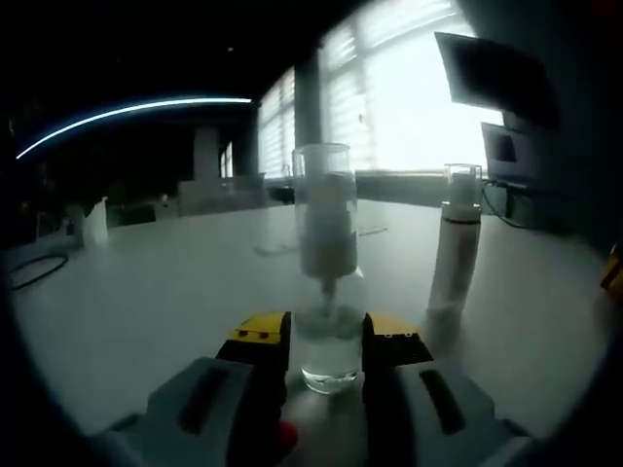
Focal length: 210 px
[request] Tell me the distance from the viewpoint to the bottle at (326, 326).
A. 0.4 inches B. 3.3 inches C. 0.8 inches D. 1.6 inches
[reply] B.
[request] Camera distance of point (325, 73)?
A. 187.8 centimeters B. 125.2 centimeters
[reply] A.
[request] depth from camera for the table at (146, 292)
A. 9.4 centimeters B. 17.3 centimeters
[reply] B.
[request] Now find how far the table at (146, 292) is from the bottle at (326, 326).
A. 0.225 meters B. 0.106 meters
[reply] A.
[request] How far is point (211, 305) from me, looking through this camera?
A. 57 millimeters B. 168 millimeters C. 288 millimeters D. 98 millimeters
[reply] B.
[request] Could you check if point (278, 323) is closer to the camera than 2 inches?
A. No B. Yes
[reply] A.
